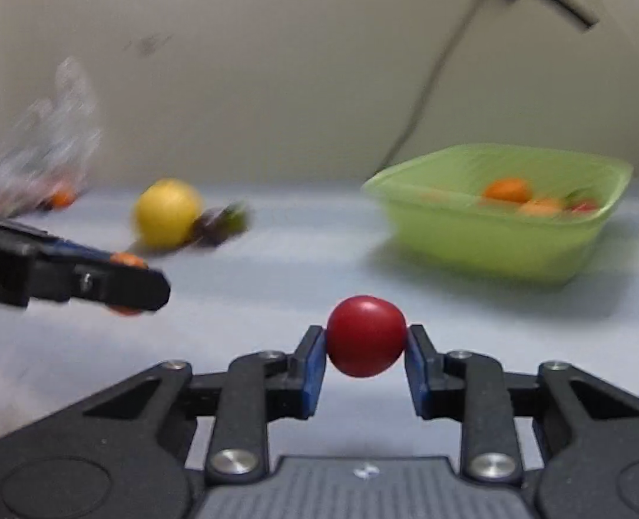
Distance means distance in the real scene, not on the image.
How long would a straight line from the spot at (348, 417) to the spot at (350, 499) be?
5.4 inches
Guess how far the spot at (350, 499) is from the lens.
2.0 inches
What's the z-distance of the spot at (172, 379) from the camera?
3.3 inches
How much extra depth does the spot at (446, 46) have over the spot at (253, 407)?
14.8 inches
